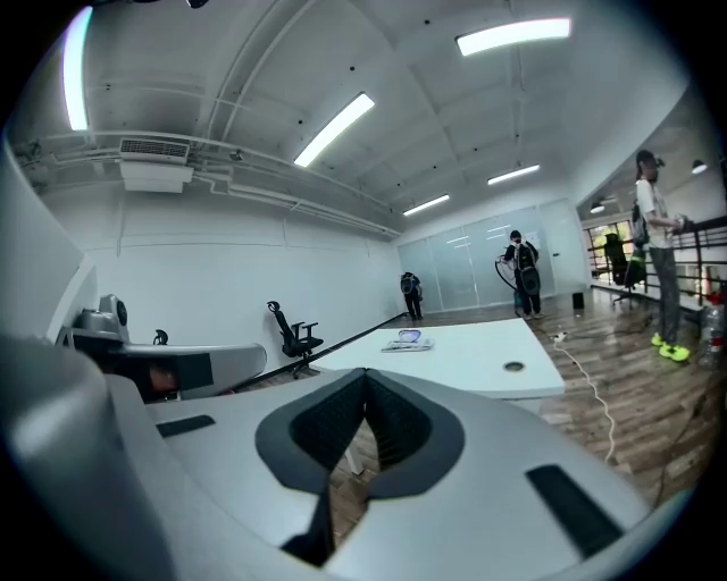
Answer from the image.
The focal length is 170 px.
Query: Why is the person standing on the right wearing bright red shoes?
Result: The shoes of the person on the right are actually bright yellow-green, not red.
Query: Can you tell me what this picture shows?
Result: It is a wide fisheye view past a gripper's dark jaws into a white-walled room with a white table, a black office chair, a wooden-look floor and a few people standing around.
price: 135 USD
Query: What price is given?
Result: 135 USD
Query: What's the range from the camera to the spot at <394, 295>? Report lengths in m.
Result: ~5.09m.
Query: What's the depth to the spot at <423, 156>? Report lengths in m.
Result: ~3.08m.
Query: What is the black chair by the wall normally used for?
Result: It is normally used for sitting on, such as while working at a desk.
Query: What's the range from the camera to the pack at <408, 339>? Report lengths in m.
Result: ~0.69m.
